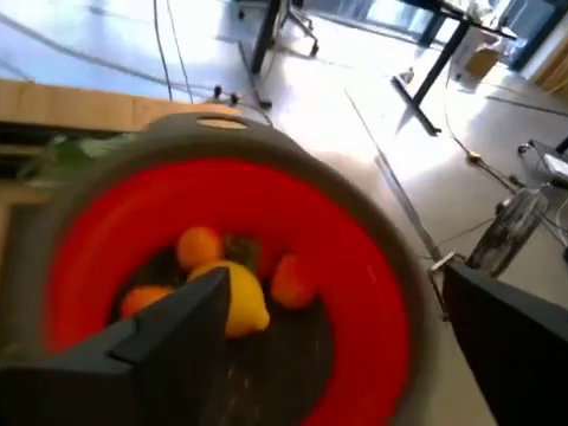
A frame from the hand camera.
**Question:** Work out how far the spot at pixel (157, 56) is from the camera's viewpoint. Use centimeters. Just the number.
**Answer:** 229.6

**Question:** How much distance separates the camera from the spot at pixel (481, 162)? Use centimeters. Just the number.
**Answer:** 270.6

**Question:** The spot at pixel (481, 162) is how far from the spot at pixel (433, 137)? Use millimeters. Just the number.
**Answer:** 388

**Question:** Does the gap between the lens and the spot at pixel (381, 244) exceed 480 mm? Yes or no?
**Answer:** no

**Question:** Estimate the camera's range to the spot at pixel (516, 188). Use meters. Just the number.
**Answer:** 2.615

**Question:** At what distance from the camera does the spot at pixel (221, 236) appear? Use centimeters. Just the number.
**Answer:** 25.9

